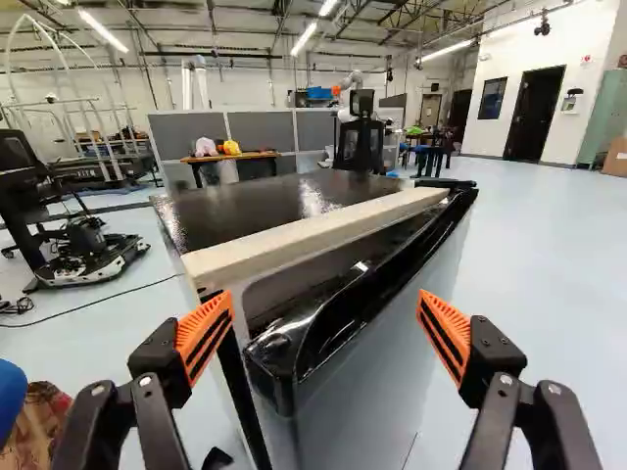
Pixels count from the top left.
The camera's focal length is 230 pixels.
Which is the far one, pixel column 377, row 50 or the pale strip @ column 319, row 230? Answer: Pixel column 377, row 50, by depth.
